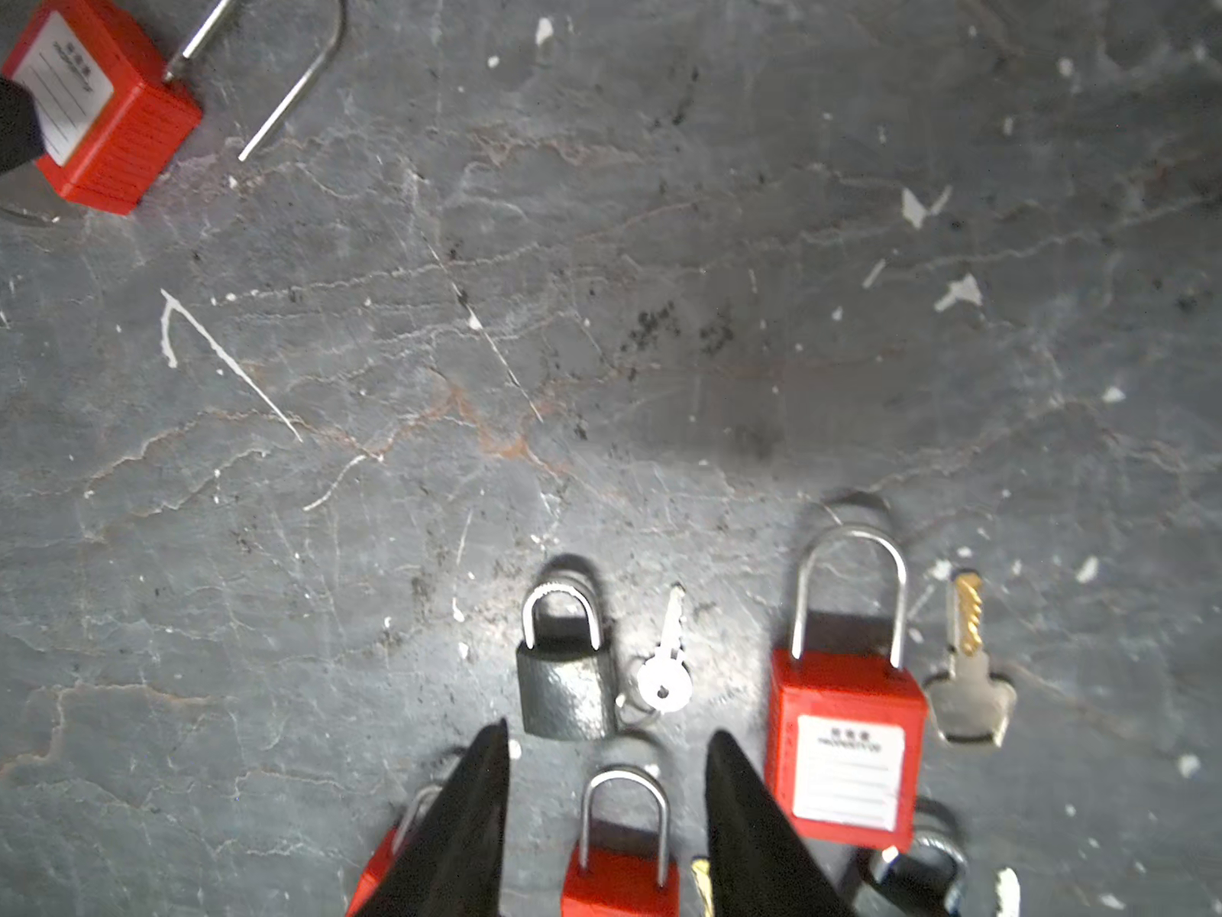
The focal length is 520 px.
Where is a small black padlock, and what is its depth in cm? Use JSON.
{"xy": [564, 666], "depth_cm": 16.4}
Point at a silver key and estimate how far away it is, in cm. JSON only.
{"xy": [971, 698], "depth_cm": 15.3}
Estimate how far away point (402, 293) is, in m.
0.166
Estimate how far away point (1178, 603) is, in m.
0.140
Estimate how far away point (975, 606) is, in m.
0.149
